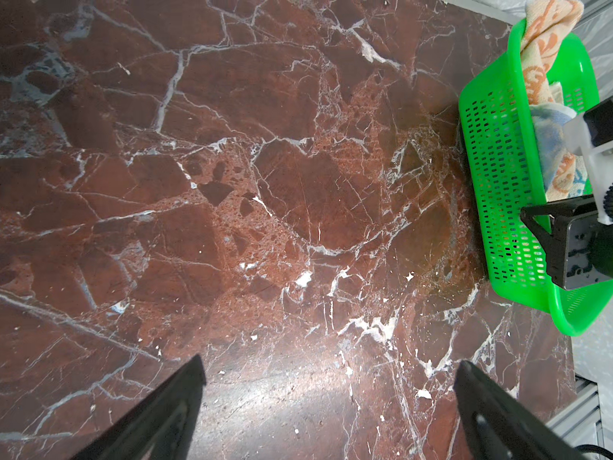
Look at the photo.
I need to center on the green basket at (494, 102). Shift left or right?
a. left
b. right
b
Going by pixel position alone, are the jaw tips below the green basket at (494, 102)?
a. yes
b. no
a
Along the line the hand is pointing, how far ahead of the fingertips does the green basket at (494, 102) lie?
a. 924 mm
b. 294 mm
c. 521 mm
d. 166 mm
b
